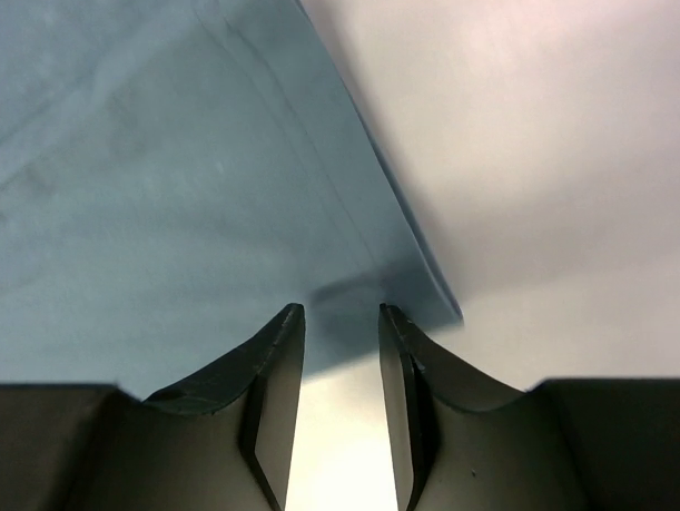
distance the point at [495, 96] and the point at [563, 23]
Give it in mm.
It comes to 24mm.
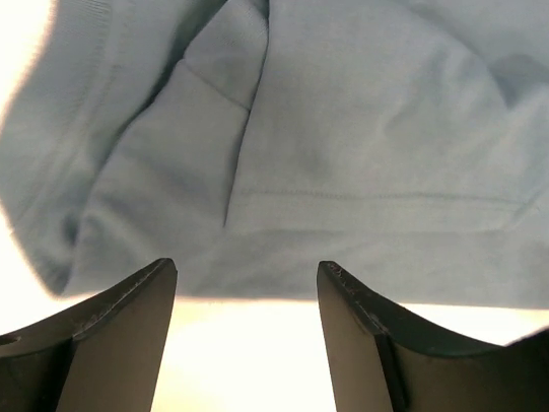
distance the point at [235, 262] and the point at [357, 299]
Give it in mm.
It comes to 123mm.
